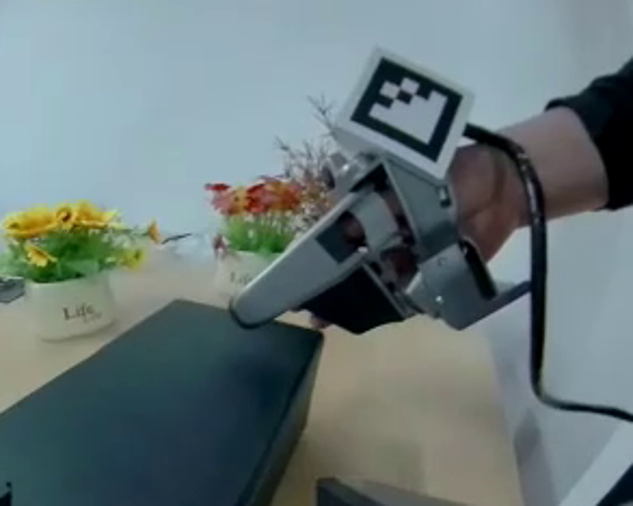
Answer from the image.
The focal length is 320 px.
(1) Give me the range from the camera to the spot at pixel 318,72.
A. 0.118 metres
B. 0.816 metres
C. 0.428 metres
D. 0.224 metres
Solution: B
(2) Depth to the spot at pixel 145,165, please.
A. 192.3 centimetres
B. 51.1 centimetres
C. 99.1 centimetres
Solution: C
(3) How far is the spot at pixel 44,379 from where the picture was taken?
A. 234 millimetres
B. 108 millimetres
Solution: A
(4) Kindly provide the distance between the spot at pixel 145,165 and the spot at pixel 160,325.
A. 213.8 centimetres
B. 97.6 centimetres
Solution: B
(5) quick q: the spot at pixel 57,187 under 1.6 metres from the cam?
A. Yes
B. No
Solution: A
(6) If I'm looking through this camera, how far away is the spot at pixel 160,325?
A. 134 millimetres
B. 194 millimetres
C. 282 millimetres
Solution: B
